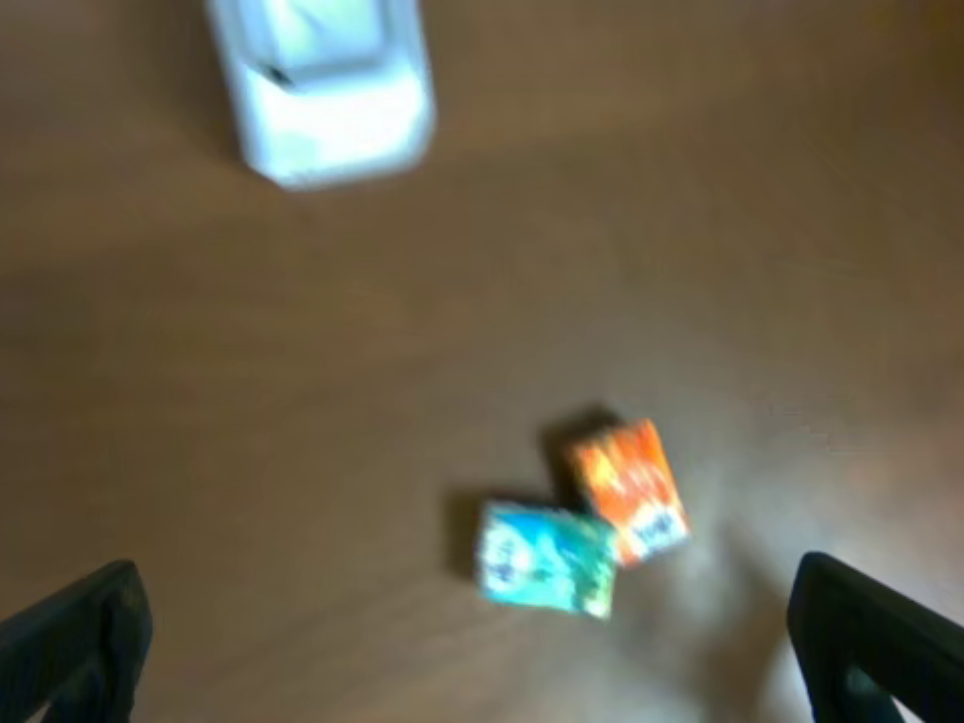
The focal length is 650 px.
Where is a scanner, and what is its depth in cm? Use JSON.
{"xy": [322, 83], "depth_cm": 30.9}
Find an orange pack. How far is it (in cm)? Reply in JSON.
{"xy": [629, 489], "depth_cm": 39.5}
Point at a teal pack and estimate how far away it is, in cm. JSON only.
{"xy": [547, 557], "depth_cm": 36.6}
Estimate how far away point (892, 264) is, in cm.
50.4
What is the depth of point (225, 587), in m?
0.341
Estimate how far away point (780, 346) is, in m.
0.464
